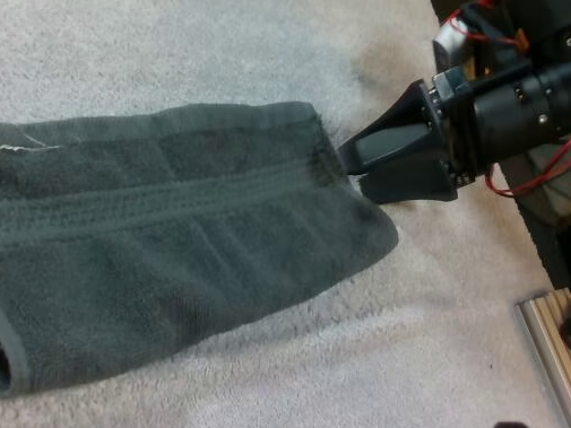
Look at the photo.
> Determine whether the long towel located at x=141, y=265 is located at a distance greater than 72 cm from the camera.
no
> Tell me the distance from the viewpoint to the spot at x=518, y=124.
About 18.6 in.
